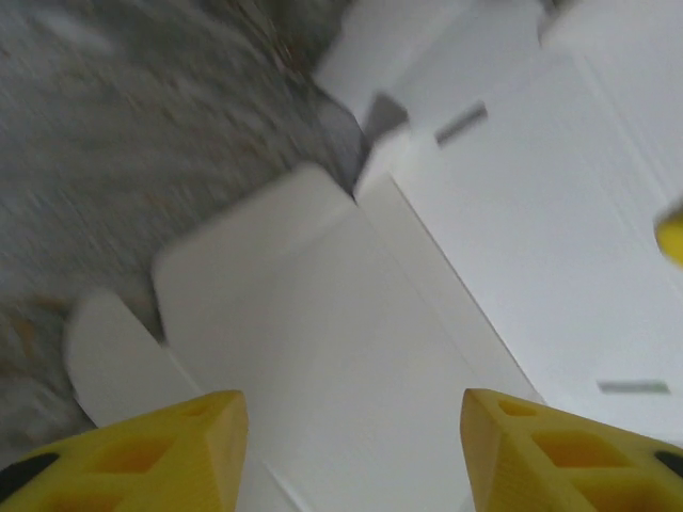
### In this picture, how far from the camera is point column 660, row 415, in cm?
25.8 cm

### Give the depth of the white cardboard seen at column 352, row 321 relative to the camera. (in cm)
24.8 cm

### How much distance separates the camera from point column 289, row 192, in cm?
24.8 cm

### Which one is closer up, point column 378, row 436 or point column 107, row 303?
point column 107, row 303

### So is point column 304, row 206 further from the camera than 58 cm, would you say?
no

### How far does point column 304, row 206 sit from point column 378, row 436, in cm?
14.0 cm

